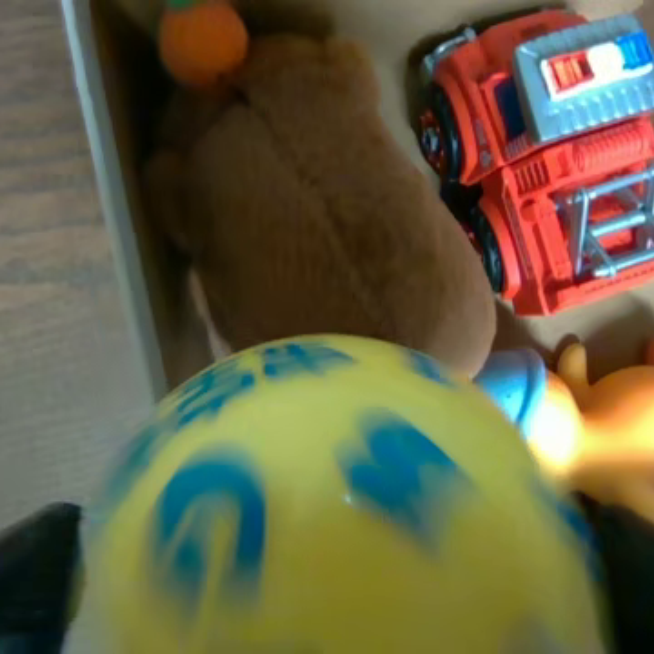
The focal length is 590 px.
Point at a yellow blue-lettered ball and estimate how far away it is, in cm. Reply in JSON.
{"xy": [333, 516], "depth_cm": 7.1}
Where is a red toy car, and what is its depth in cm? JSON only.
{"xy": [547, 88], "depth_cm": 15.9}
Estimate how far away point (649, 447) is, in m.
0.19
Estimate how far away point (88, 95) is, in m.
0.12
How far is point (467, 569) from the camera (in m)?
0.07
